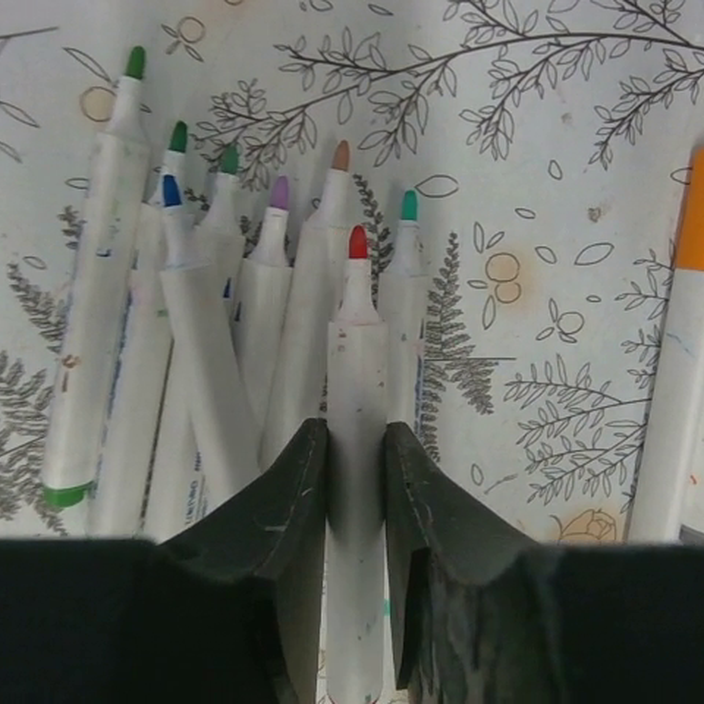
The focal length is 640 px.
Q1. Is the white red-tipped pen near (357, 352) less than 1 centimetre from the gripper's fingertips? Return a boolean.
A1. false

